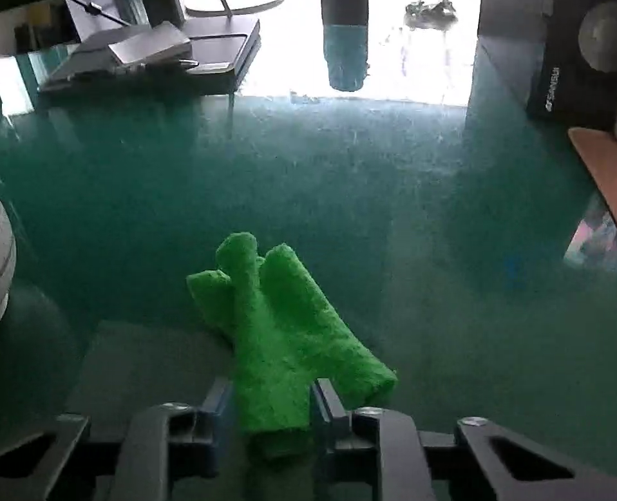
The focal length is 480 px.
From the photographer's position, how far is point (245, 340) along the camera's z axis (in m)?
0.192

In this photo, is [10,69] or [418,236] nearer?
[418,236]

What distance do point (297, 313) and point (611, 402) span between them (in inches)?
6.20

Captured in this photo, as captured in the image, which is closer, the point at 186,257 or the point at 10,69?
the point at 186,257

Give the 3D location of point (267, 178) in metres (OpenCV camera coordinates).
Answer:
(-0.026, -0.047, 0.307)

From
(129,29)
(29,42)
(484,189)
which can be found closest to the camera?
(484,189)

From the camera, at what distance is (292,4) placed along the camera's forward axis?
0.738m

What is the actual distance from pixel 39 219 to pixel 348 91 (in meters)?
0.265

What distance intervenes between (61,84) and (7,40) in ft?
5.311

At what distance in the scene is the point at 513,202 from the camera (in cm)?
28.5

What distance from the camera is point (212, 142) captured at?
1.114 ft

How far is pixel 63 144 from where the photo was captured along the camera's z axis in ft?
1.174

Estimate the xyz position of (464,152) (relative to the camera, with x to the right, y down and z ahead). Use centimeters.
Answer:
(11.1, -7.0, 32.4)

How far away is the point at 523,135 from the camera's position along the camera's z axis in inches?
13.46

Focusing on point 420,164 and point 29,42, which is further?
point 29,42

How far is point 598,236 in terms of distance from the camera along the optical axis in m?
0.262

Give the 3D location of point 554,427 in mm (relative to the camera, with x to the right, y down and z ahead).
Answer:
(109, 75, 180)

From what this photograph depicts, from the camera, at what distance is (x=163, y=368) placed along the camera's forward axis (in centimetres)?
20.8

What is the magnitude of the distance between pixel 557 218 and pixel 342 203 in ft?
0.451

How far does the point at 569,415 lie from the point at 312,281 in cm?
13.7

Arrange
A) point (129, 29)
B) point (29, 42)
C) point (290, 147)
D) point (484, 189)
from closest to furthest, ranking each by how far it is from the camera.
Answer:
point (484, 189) → point (290, 147) → point (129, 29) → point (29, 42)

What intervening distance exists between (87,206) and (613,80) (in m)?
0.419

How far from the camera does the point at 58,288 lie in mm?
243
